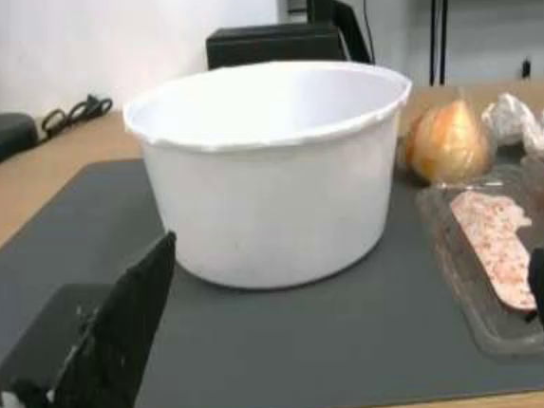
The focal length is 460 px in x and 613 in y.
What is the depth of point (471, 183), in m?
0.427
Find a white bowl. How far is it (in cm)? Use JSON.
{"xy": [269, 157], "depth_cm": 27.9}
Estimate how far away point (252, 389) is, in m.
0.257
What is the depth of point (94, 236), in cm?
41.5
